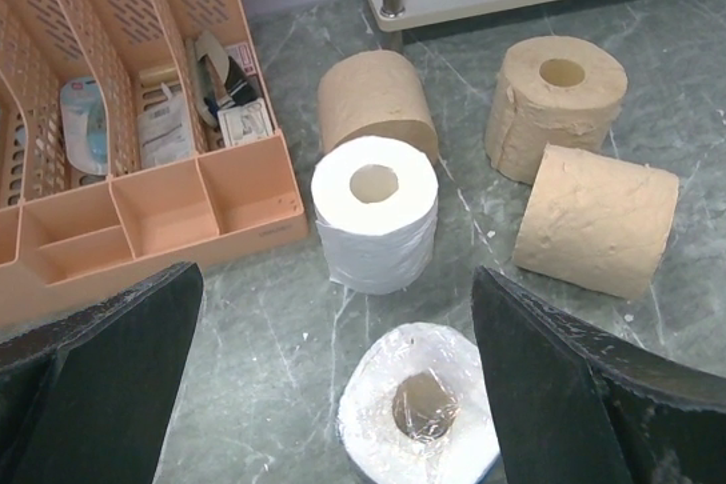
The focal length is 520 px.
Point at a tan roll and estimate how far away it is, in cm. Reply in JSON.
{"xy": [559, 87], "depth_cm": 47.9}
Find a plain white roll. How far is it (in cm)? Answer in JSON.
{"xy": [417, 478], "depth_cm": 29.8}
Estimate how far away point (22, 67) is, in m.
0.56
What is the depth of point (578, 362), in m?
0.08
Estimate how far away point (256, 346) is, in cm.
46.7
